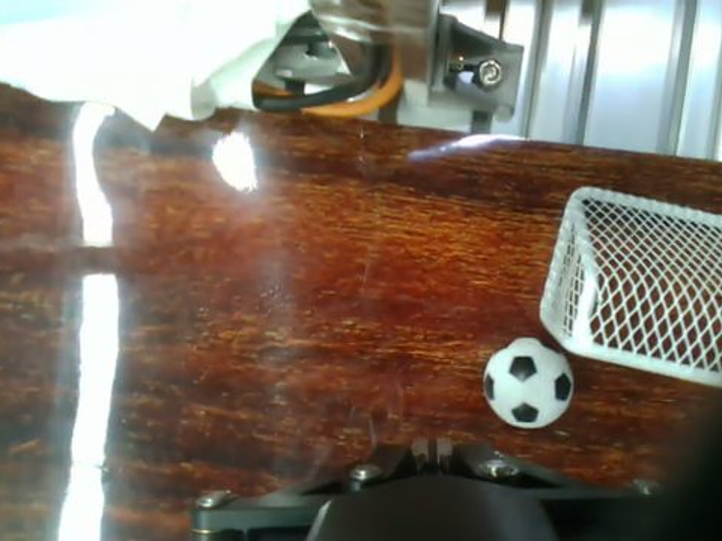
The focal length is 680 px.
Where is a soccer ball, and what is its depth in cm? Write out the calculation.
Location: (527, 377)
Edge pixels: (497, 352), (560, 416)
Size in the image = √((560 - 497)² + (416 - 352)²) = 90 px
True size ≈ 3.4 cm
Depth = focal length · true size / size in the image = 680 · 3.4 / 90 = 25.7 cm
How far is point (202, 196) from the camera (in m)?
0.286
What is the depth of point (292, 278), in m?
0.288
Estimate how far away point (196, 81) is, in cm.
25.8
